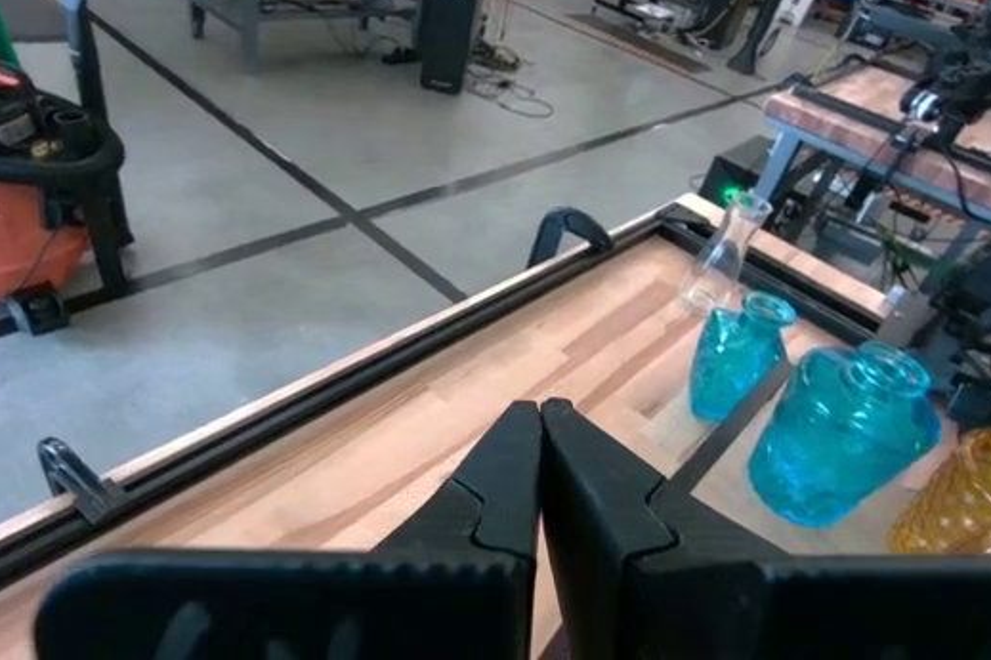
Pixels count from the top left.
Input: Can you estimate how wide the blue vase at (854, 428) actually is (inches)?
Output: 2.6 inches or so.
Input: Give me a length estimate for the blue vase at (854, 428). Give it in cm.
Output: Probably 10.2 centimetres.
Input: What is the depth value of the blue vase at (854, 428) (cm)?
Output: 29.0 centimetres, roughly.
